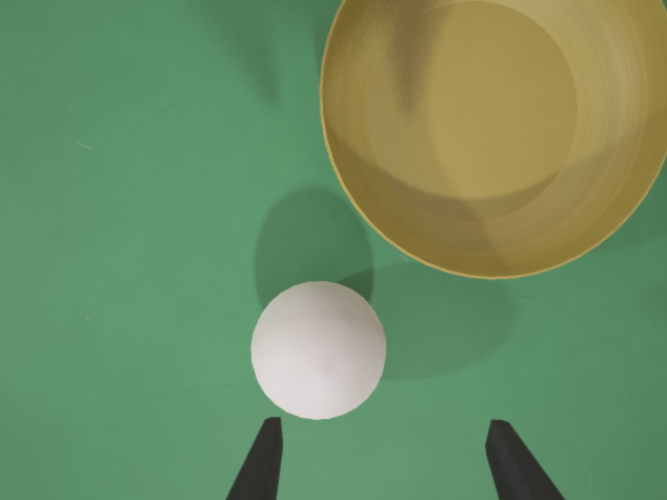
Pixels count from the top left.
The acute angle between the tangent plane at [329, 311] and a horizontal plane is 50 deg.
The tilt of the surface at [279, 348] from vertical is 53 deg.
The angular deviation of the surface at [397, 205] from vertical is 57 deg.
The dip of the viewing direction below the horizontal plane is 84 deg.
